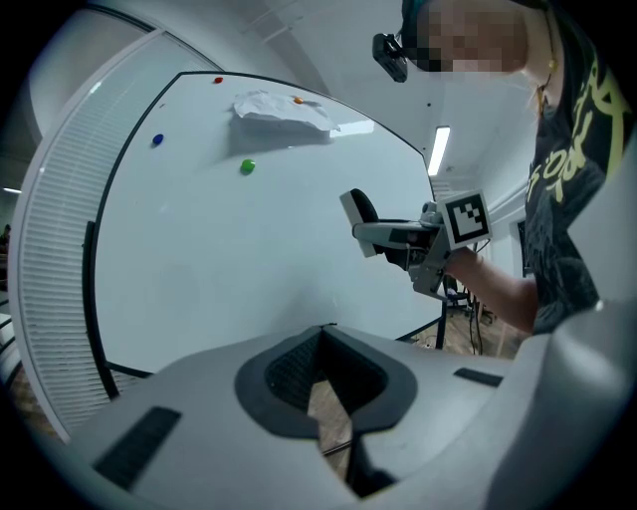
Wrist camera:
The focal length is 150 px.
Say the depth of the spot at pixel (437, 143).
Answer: 1.492 metres
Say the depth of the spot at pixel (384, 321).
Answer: 0.376 metres
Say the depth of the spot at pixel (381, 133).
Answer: 0.487 metres
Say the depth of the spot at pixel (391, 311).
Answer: 0.390 metres
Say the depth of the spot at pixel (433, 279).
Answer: 0.175 metres
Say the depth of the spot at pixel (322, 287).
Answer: 0.314 metres
